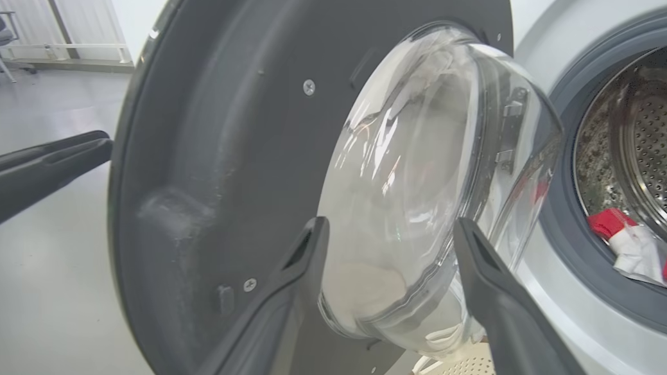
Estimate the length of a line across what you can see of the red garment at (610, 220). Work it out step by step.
Real size ≈ 4.6 cm
Endpoints: (593, 230), (624, 214)
Size in the image = sqrt((624 - 593)^2 + (230 - 214)^2) = 35 px
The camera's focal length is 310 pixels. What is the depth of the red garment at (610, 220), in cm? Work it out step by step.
Distance from the camera = focal length * real size / size in the image = 310 * 4.6 / 35 = 40.7 cm
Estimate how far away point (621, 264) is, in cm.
40.4
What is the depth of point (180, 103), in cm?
12.7
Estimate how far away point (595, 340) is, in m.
0.408
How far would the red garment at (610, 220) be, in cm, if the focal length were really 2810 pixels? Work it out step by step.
Distance from the camera = focal length * real size / size in the image = 2810 * 4.6 / 35 = 369.3 cm
